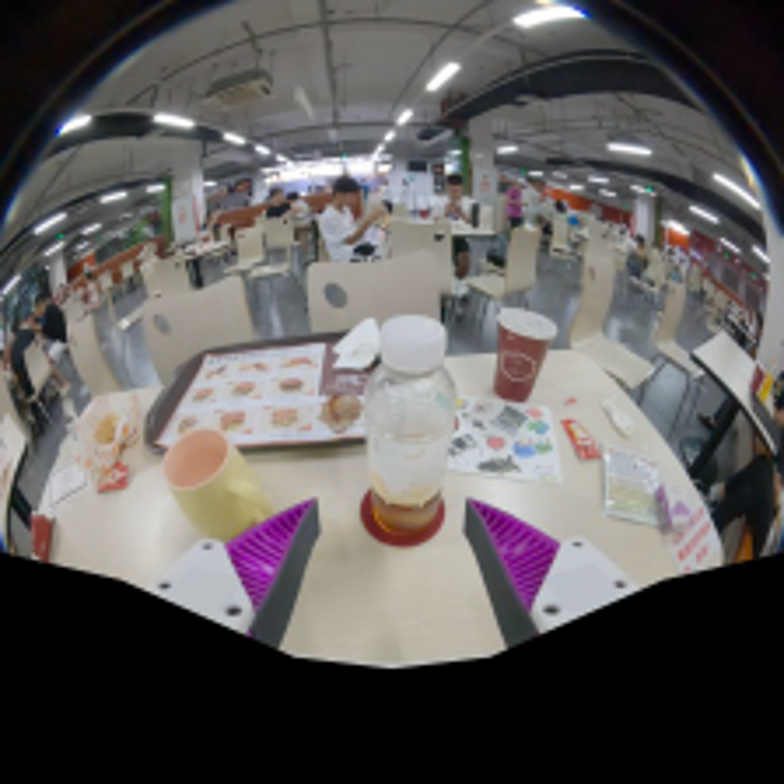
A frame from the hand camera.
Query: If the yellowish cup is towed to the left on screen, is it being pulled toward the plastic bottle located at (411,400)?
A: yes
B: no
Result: B
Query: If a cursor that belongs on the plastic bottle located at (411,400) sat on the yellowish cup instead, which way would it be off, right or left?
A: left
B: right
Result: A
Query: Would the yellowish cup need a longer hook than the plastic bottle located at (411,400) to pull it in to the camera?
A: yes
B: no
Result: A
